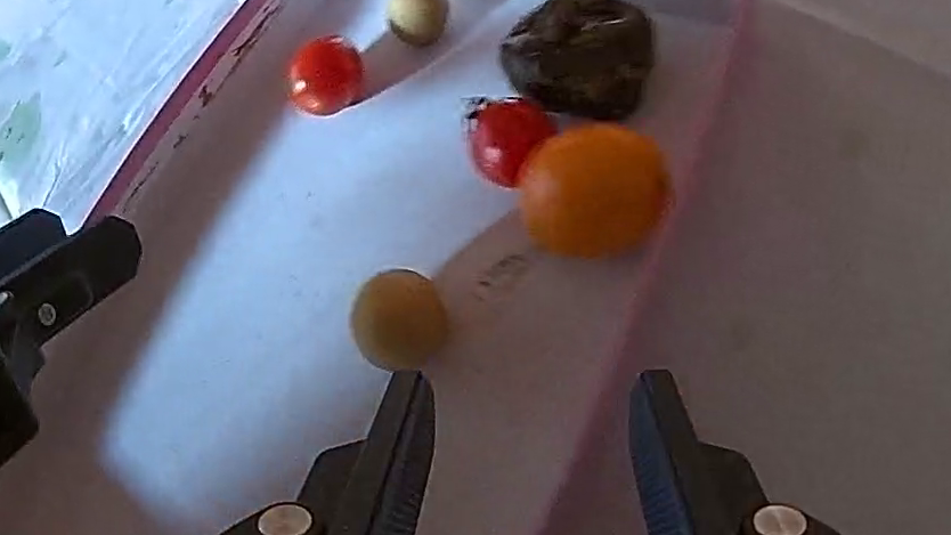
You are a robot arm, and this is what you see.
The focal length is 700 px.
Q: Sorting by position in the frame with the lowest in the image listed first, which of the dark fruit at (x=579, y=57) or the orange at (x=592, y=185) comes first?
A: The orange
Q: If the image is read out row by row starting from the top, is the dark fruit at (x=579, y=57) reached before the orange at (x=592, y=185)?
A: Yes
